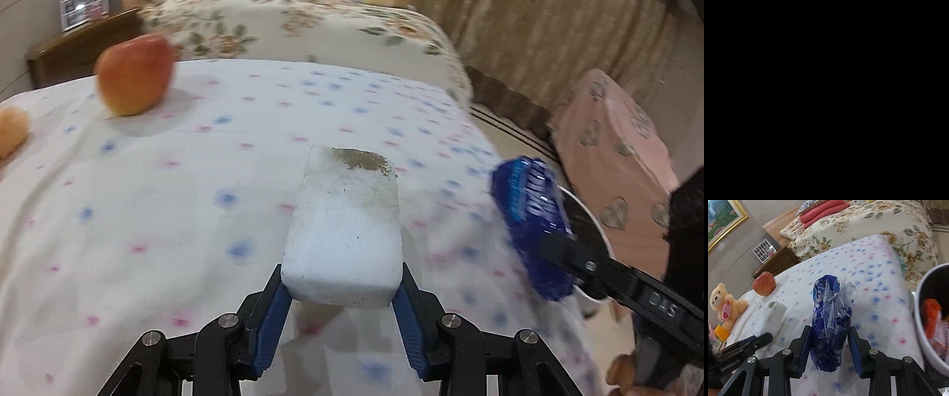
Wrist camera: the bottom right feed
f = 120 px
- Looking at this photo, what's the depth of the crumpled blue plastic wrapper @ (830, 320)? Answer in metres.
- About 0.107 m.
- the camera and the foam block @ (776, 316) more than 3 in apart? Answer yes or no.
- Yes.
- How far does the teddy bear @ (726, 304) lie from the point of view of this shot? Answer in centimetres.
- Maybe 40.5 cm.
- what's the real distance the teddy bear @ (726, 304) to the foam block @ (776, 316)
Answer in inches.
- I'd say 16.7 in.
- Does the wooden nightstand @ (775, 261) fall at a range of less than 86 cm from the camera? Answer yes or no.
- No.
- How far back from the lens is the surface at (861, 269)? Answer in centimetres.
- 22.4 cm.
